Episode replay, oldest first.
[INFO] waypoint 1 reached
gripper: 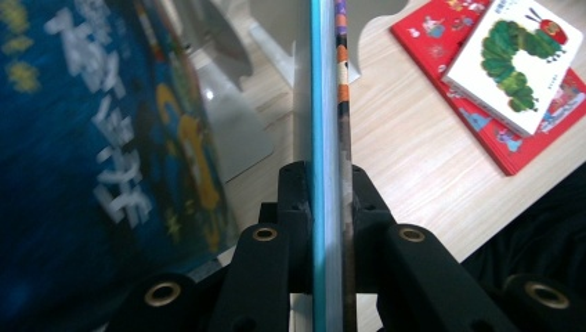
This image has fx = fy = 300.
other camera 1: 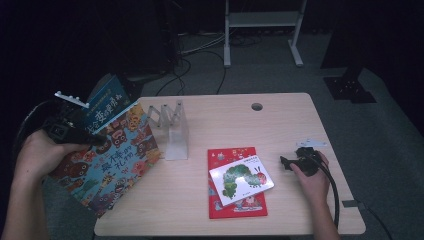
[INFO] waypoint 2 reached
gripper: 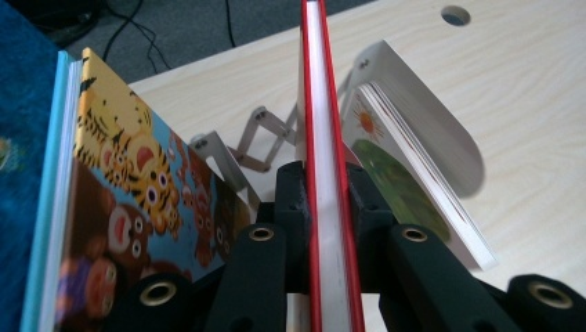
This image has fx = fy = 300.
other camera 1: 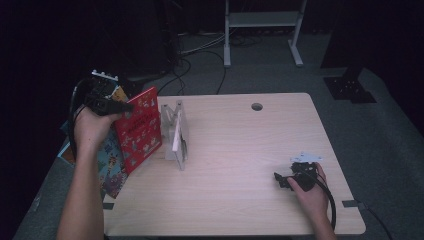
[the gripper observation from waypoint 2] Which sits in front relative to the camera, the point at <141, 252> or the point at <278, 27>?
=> The point at <141, 252>
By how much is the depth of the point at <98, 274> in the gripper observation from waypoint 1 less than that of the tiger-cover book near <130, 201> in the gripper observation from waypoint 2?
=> 1.2 inches
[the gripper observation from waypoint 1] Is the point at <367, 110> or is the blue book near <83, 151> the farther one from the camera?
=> The point at <367, 110>
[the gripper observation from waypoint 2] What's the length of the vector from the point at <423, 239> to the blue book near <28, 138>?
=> Approx. 4.7 inches
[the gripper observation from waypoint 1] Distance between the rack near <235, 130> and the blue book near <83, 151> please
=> Approx. 10.3 inches
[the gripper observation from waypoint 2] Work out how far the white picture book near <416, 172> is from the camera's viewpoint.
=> Approx. 9.5 inches
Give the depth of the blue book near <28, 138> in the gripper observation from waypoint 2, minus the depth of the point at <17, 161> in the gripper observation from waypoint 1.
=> 0.8 inches
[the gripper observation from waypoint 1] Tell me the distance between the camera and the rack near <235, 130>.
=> Approx. 14.1 inches
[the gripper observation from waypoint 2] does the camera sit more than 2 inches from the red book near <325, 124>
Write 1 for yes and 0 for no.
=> 1
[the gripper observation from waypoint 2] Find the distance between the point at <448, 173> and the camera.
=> Approx. 9.5 inches
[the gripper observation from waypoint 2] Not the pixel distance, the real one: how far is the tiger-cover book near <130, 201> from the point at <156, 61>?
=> Approx. 52.9 inches
